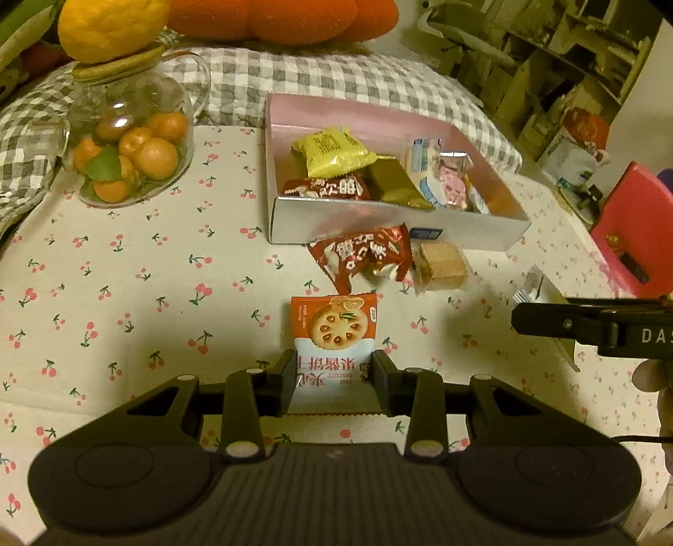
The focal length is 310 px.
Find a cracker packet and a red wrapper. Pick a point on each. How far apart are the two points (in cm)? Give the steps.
Cracker packet: at (332, 329), depth ~ 16.2 cm
Red wrapper: at (342, 258), depth ~ 21.2 cm
Difference across the image ~ 4.1 cm
Depth difference = 21.2 - 16.2 = 5.0 cm
Distance = sqrt(difference across the image**2 + depth difference**2) = sqrt(4.1**2 + 5.0**2) = 6.5 cm
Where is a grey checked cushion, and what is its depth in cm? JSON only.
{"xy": [244, 74], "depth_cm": 29.1}
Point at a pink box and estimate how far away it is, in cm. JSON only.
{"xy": [298, 220], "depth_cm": 21.5}
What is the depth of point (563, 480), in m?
0.040
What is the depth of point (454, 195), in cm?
28.2
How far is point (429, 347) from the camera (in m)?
0.212
